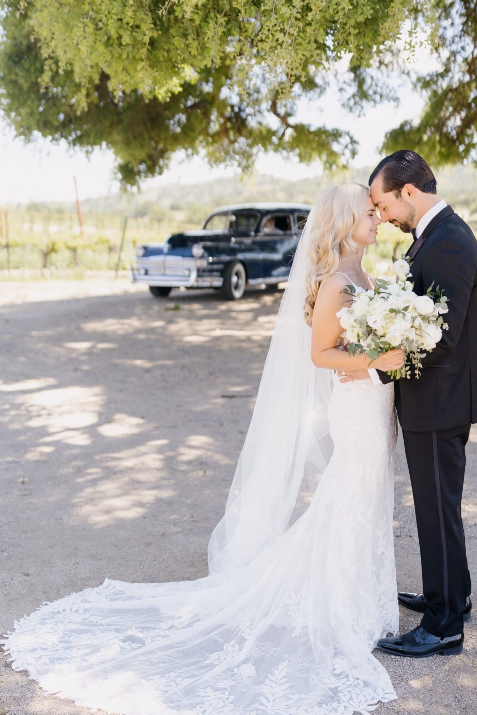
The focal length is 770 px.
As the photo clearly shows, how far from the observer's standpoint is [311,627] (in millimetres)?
3713

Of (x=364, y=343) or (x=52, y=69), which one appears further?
(x=52, y=69)

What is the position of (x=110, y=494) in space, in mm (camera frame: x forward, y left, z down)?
(6005, 979, 1051)

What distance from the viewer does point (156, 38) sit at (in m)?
8.50

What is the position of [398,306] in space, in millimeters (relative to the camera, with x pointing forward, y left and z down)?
(3217, -671, -216)

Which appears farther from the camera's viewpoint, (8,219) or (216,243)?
(8,219)

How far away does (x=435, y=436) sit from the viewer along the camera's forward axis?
11.7 ft

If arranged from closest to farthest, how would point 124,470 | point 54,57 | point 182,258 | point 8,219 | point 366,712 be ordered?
point 366,712
point 124,470
point 54,57
point 182,258
point 8,219

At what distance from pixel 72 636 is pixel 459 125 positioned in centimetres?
1380

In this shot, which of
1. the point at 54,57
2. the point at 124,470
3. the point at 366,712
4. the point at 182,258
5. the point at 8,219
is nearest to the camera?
the point at 366,712

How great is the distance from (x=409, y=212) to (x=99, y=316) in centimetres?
1160

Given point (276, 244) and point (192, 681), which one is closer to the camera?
point (192, 681)

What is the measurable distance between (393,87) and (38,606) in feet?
44.5

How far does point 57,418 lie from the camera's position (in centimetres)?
828

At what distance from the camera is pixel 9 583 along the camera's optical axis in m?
4.52

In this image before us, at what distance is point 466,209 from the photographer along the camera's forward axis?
5820 centimetres

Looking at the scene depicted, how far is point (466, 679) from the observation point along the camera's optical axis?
3.42 metres

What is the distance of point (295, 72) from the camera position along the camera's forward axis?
7.79 m

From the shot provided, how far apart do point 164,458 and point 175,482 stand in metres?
0.66

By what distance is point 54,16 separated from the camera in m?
8.16

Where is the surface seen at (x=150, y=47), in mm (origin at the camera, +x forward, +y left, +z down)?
(8565, 989, -3501)

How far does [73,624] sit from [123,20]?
636 cm

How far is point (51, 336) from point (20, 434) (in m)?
5.44
